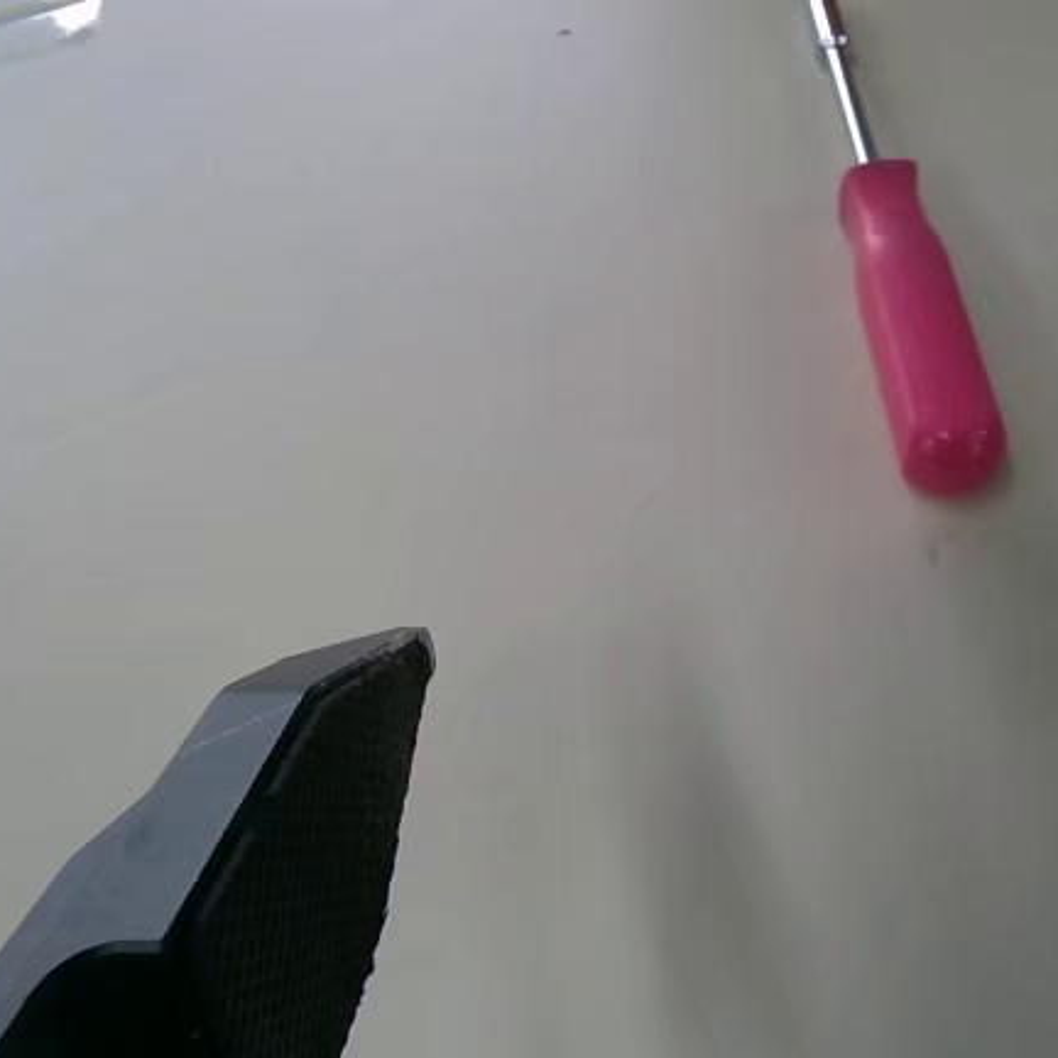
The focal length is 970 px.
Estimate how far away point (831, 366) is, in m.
0.205
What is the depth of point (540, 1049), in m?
0.142
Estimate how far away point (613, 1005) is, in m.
0.148
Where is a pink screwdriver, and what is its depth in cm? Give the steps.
Location: (919, 319)
Opposite edges: (852, 259), (940, 235)
Size in the image = sqrt((940 - 852)**2 + (259 - 235)**2) = 91 px
True size ~ 1.9 cm
Depth = focal length * true size / size in the image = 970 * 1.9 / 91 = 20.3 cm
